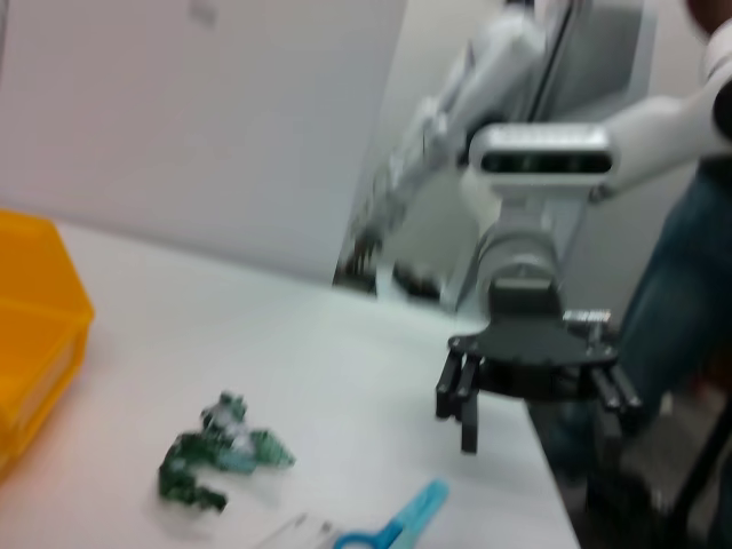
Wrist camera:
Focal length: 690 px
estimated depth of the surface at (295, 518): 433 mm.
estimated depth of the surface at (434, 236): 2397 mm.
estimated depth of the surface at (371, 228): 2129 mm.
